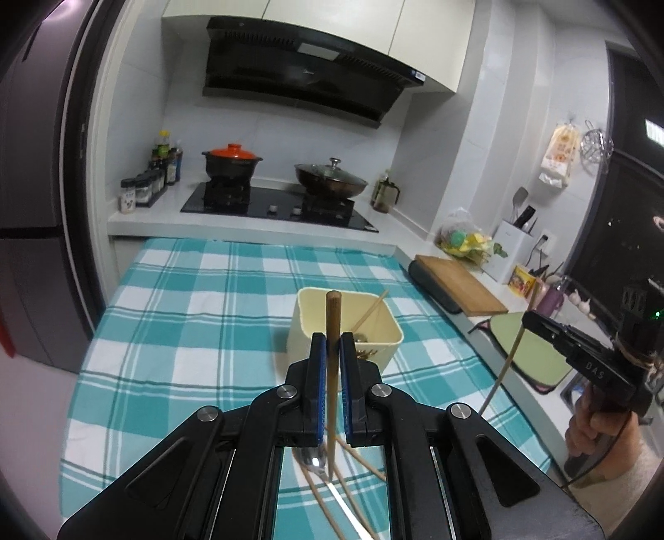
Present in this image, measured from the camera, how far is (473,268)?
0.962 meters

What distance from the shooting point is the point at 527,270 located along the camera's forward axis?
2.813 ft

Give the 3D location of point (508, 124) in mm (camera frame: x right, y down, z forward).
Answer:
(796, -672, 788)

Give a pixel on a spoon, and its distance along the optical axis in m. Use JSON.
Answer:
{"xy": [311, 459], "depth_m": 0.275}

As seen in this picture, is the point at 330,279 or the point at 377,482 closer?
the point at 377,482

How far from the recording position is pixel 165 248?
2.037 feet

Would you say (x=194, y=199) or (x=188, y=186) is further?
(x=188, y=186)

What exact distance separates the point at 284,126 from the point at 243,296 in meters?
0.942

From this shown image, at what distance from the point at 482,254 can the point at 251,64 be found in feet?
4.092

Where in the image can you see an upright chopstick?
(333, 316)

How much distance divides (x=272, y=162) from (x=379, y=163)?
23.37 inches

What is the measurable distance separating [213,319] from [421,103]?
137.4 cm

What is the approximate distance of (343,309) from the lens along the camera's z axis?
0.462m

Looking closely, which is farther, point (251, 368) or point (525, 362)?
point (525, 362)

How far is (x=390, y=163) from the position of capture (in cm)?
135.2

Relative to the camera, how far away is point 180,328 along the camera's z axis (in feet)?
1.376

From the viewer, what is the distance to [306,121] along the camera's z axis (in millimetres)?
1103

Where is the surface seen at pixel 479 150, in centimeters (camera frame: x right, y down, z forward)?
(66.8, -55.8, 90.5)

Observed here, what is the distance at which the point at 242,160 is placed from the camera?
2.742 ft
